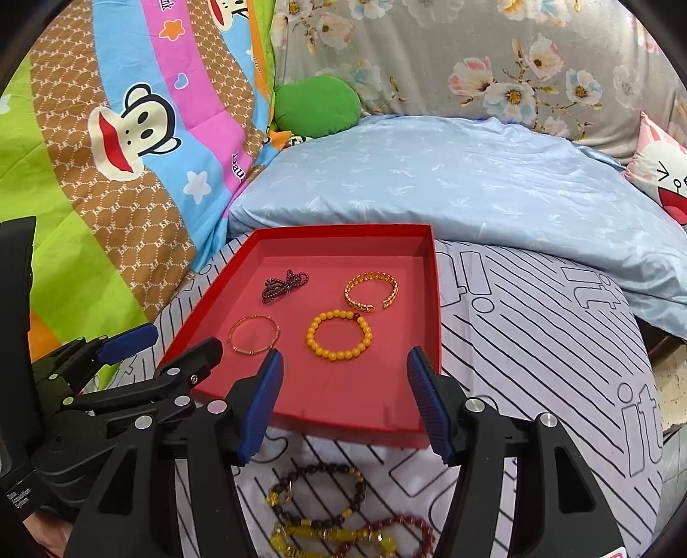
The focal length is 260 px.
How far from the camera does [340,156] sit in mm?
596

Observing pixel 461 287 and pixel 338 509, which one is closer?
pixel 338 509

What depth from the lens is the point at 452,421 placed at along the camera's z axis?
0.071 m

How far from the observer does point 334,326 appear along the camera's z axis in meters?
0.269

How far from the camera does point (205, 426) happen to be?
0.209ft

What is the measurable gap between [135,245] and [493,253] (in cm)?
51.0

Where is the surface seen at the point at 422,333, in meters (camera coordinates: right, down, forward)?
(0.075, 0.042, 0.245)

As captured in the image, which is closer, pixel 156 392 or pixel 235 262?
pixel 156 392

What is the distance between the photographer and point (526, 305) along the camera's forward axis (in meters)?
0.245

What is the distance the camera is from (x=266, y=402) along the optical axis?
92 mm

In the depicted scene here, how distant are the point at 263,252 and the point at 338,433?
0.286m

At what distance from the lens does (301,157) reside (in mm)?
629

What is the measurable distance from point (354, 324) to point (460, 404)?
0.193 metres

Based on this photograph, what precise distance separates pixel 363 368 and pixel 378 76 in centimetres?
105.7

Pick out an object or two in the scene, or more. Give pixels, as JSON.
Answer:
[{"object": "red tray", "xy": [434, 301]}]

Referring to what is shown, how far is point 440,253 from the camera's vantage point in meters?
0.329

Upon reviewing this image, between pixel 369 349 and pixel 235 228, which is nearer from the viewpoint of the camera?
pixel 369 349

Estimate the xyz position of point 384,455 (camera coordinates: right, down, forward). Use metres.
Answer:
(0.030, 0.124, 0.168)
